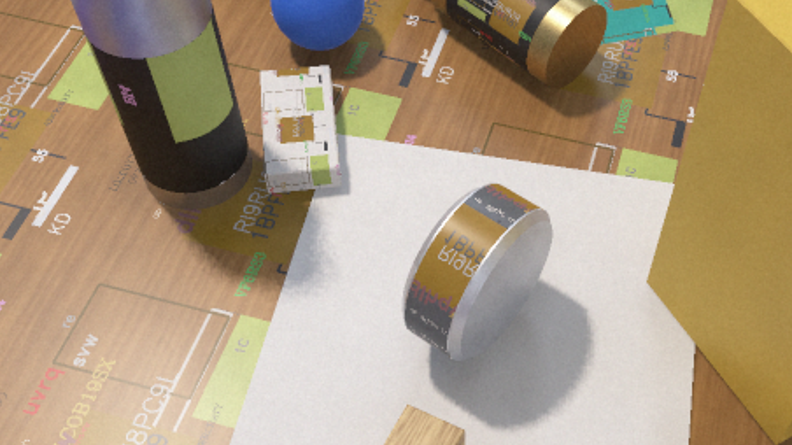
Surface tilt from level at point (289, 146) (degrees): 0°
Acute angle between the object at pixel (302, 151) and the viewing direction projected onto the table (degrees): 2°
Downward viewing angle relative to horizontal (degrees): 53°
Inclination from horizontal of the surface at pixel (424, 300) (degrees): 64°
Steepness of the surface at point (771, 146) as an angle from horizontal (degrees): 90°
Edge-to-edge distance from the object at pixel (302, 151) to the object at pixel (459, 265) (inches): 3.8 inches
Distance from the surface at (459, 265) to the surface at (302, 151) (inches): 6.3 inches
